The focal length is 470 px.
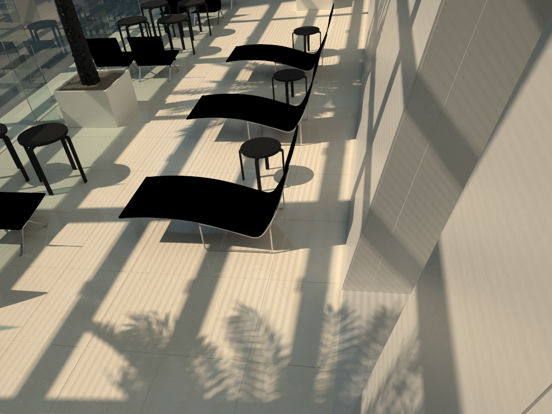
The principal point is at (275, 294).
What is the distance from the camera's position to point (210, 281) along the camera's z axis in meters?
5.23

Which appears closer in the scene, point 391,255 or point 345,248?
point 391,255

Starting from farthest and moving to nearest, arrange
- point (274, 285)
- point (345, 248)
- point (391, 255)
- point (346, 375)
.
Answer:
point (345, 248) > point (274, 285) > point (391, 255) > point (346, 375)

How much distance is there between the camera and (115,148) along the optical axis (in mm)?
7794

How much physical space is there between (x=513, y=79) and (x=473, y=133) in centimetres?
44

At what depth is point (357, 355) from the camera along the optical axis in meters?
4.33

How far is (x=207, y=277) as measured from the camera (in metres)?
5.28

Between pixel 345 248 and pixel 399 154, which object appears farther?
pixel 345 248

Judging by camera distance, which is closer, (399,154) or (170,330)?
(399,154)

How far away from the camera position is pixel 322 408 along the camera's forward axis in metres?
3.96

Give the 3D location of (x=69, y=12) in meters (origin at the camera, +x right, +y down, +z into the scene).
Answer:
(-3.33, -4.54, 7.57)

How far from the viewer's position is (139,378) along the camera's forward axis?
4.33 meters

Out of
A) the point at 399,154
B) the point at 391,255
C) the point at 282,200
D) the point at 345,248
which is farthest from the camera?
the point at 282,200

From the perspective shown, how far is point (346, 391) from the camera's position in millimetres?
4061

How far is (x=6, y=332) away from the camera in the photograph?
4.89m

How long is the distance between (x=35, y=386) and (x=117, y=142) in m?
4.99

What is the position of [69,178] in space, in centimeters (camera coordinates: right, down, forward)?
(-314, -177, 717)

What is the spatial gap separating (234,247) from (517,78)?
334 centimetres

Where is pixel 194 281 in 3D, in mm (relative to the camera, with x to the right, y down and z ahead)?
(-907, -143, 5252)

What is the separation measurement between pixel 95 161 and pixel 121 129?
116cm

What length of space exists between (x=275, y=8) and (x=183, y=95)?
20.6ft

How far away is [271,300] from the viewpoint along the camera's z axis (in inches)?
194

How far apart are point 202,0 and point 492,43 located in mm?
10644
